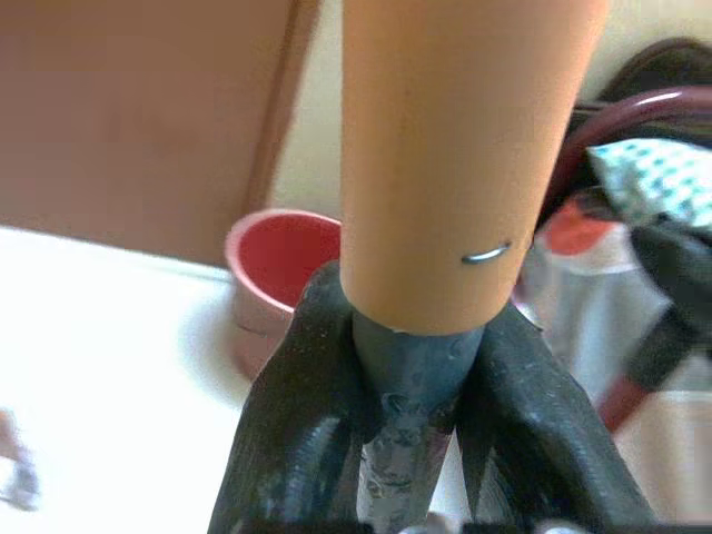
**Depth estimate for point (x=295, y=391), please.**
6.0 cm from the camera.

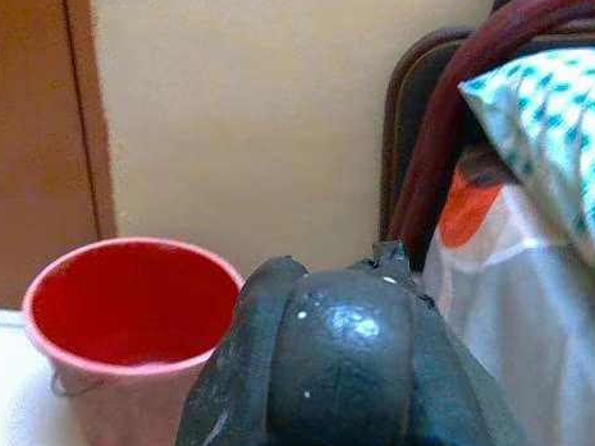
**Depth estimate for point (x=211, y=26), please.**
70.2 cm from the camera.

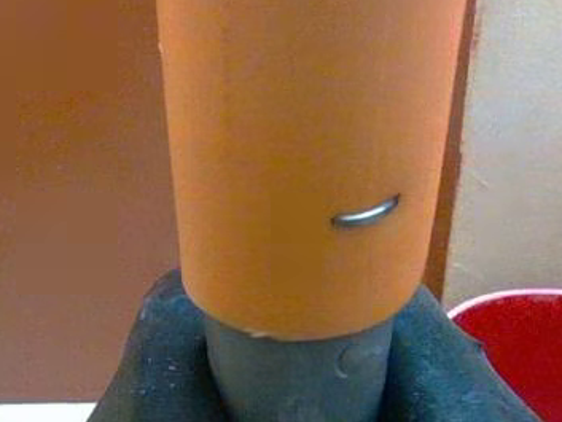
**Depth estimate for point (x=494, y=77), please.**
74.6 cm from the camera.

